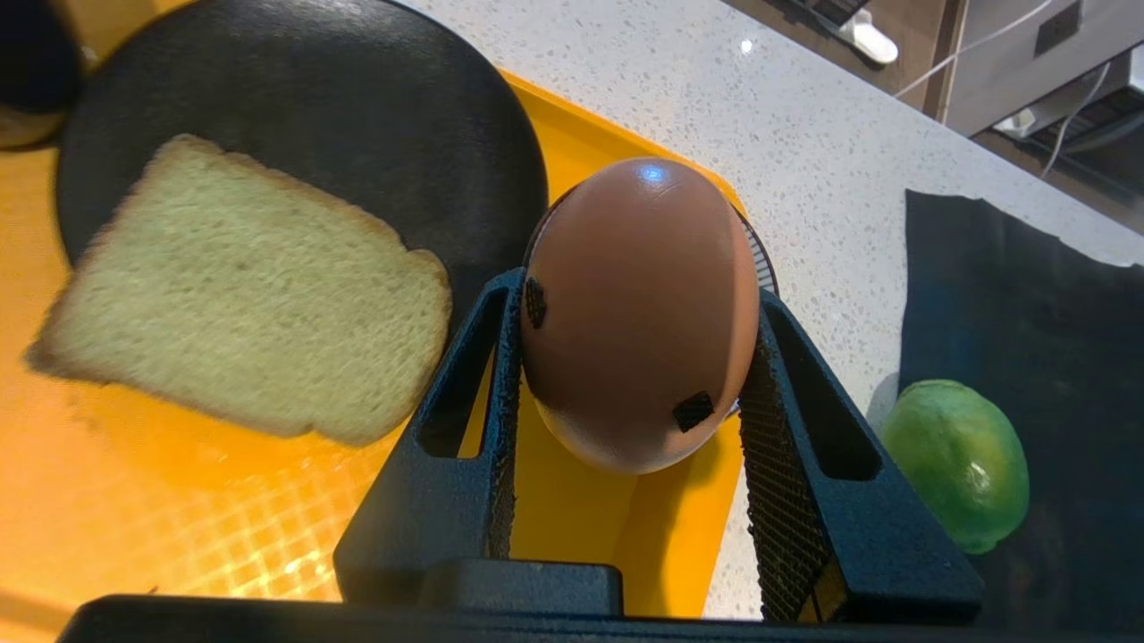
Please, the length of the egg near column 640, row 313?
Roughly 2.2 inches.
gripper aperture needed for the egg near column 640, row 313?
Roughly 1.5 inches.
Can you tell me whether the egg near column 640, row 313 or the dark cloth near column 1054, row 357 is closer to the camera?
The egg.
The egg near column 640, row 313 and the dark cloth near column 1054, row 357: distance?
Roughly 17.0 inches.
